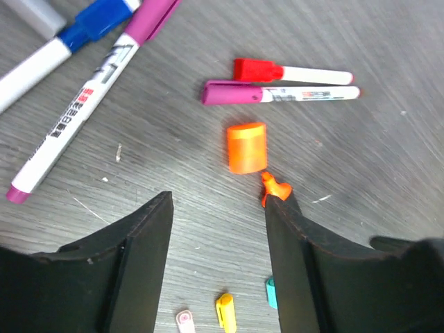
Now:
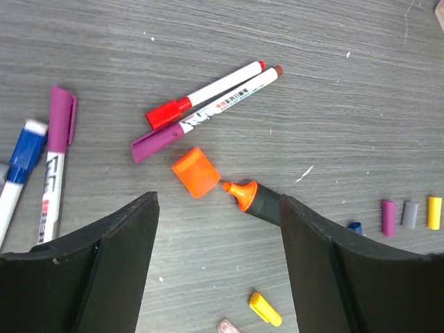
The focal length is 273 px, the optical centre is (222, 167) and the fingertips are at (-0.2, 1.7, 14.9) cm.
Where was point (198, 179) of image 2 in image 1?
[245, 155]
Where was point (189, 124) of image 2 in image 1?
[272, 95]
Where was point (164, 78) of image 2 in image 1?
[271, 34]
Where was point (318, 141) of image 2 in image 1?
[346, 175]
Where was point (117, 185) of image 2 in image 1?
[167, 117]
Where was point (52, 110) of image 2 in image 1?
out of view
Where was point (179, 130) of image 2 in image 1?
[259, 95]
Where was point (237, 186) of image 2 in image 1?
[275, 182]
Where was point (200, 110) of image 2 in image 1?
[285, 88]
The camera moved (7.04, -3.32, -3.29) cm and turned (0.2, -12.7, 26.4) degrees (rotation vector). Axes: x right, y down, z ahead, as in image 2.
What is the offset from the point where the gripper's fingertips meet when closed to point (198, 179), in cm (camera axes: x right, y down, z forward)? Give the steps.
Match in image 1: (245, 155)
Lens distortion: small
With the camera's turn undone = (245, 155) rotated by (-0.2, 12.7, -26.4) degrees = (298, 132)
Parallax in x = 298 - 198 = 100 px
Pixels from centre = 298 - 222 = 76 px
Depth = (focal length × move right - pixels from centre × move ahead) / parallax = (273 × 7.04 - 76 × (-3.29)) / 100 = (1921.92 - (-250.04)) / 100 = 2171.96 / 100 = 21.7 cm
Right of the camera = (x - centre x) × depth / focal length = (198 - 222) × 21.7 / 273 = -1.9 cm
Down from the camera = (y - centre y) × depth / focal length = (179 - 167) × 21.7 / 273 = 1.0 cm
Offset = (right, down, depth) - fingertips = (-1.9, 1.0, 21.7) - (-0.2, 1.7, 14.9) = (-1.7, -0.7, 6.8) cm
Would the fingertips close on that exact spot? no
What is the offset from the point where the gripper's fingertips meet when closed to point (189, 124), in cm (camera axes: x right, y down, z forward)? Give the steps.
Match in image 1: (272, 95)
Lens distortion: small
With the camera's turn undone = (272, 95) rotated by (-0.2, 12.7, -26.4) degrees = (296, 63)
Parallax in x = 296 - 189 = 107 px
Pixels from centre = 296 - 222 = 74 px
Depth = (focal length × move right - pixels from centre × move ahead) / parallax = (273 × 7.04 - 74 × (-3.29)) / 107 = (1921.92 - (-243.46)) / 107 = 2165.38 / 107 = 20.2 cm
Right of the camera = (x - centre x) × depth / focal length = (189 - 222) × 20.2 / 273 = -2.4 cm
Down from the camera = (y - centre y) × depth / focal length = (124 - 167) × 20.2 / 273 = -3.2 cm
Offset = (right, down, depth) - fingertips = (-2.4, -3.2, 20.2) - (-0.2, 1.7, 14.9) = (-2.2, -4.9, 5.3) cm
Would the fingertips close on that exact spot? no
